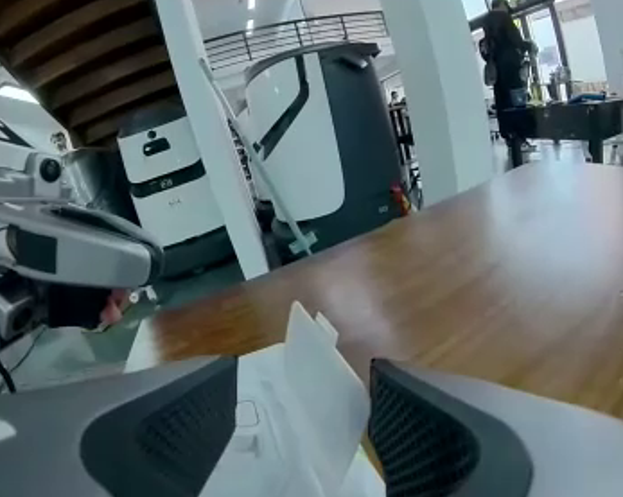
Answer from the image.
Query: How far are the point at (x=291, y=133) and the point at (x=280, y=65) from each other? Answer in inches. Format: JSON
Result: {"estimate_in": 12.6}
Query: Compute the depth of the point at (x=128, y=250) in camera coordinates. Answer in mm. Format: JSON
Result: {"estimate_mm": 119}
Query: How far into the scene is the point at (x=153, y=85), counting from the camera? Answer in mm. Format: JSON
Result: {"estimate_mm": 1911}
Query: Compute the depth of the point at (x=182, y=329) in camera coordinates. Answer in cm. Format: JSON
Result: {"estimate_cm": 34.6}
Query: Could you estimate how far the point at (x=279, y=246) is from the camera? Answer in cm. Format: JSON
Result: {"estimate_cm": 148.6}
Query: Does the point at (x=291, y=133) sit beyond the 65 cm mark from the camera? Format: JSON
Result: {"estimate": true}
